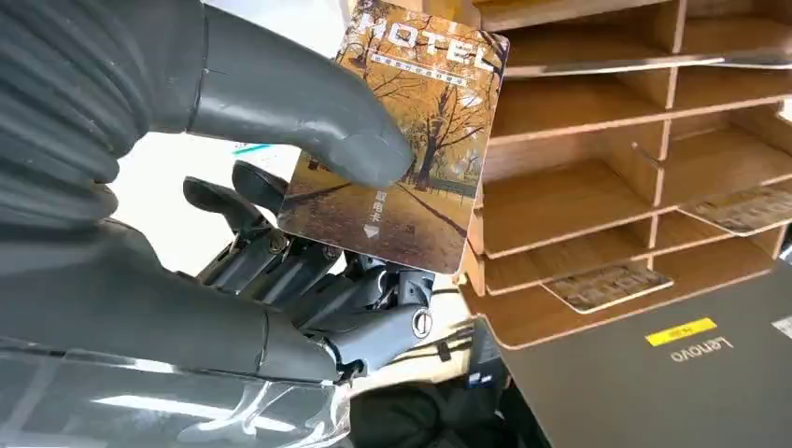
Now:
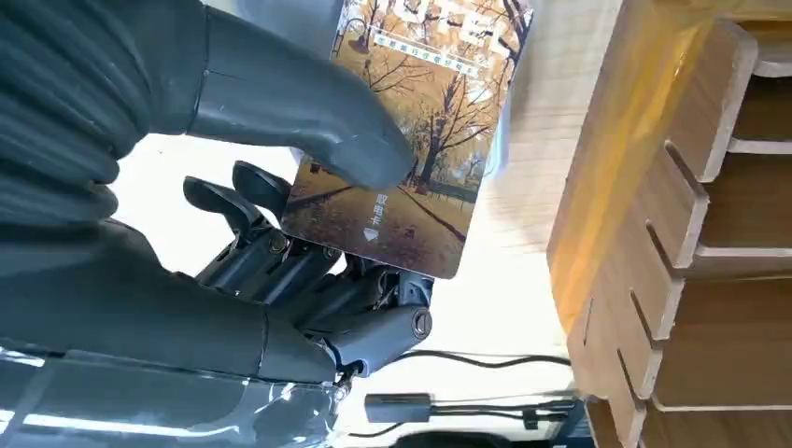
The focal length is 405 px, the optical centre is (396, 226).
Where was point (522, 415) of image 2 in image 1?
[437, 351]
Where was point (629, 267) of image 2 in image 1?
hidden
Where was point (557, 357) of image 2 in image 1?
[455, 288]
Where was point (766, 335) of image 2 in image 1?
[550, 202]
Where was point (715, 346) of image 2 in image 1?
[523, 214]
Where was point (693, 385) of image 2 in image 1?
[510, 238]
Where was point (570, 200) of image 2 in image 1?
hidden
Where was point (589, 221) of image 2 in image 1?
hidden
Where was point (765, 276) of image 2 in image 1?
[550, 170]
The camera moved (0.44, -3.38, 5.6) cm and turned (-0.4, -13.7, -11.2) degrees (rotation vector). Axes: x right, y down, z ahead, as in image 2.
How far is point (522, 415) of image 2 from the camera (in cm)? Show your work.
Same point in image 1: (437, 351)
Lens distortion: small
With the camera's turn undone = (437, 351) rotated by (0.4, 13.7, 11.2) degrees = (512, 369)
Shift in y = 369 - 415 = -46 px
Pixels from centre = 369 - 226 = 143 px
Depth = (focal length · move down - pixels from centre · move ahead) / shift = (405 · (-3.38) - 143 · 5.6) / (-46) = (-1368.9 - 800.8) / (-46) = -2169.7 / (-46) = 47.2 cm
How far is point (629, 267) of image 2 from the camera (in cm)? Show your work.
Same point in image 1: hidden, so can't triangulate
Depth by eye ≈ 14.6 cm
